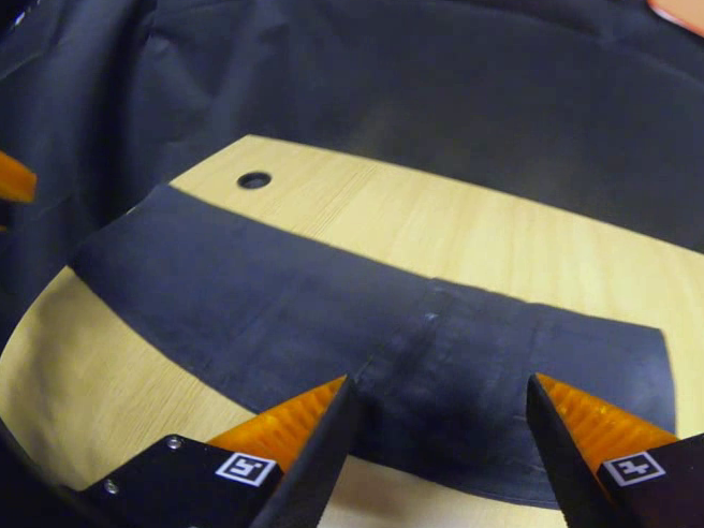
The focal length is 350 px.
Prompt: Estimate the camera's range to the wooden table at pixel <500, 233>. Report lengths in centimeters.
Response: Approximately 43.0 cm.

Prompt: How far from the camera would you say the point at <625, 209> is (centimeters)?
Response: Depth: 40.2 cm.

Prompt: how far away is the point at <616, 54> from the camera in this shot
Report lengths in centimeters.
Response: The point at <616, 54> sits about 24.5 cm away.

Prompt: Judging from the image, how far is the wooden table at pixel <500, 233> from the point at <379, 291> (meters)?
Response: 0.217 m

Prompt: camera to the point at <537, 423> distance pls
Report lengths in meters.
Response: The depth is 0.116 m.

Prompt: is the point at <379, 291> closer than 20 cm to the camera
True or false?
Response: False.

